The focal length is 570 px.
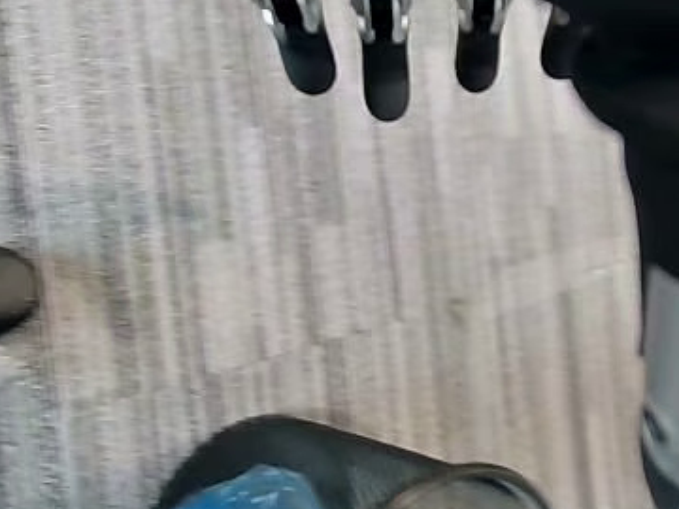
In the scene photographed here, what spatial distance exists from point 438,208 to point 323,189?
14.4cm

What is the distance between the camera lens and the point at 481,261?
66.0 centimetres

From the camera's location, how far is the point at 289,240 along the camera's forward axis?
0.54m

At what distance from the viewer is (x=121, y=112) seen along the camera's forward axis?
47.1cm

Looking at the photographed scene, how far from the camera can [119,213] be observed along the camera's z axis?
1.552 ft

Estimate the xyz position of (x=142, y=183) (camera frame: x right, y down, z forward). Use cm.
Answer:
(-14.9, -5.7, 47.9)

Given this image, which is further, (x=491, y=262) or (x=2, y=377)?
(x=491, y=262)

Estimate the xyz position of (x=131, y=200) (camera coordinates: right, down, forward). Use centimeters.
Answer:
(-15.5, -4.4, 47.6)

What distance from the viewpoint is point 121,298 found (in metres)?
0.48

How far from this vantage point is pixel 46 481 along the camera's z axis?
45.9cm

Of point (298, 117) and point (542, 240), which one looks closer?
point (298, 117)

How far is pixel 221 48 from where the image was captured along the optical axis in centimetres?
50.7

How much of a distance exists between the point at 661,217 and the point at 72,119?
467mm

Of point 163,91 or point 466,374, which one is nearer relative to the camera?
point 163,91

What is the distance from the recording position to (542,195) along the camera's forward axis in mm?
722

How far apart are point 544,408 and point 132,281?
51.1cm

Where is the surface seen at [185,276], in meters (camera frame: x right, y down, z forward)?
(-0.119, 0.015, 0.497)

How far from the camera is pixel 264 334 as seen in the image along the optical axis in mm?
528

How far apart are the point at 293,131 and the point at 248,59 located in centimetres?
7.3

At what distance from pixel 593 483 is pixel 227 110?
0.68 metres

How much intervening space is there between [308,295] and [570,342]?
1.319ft
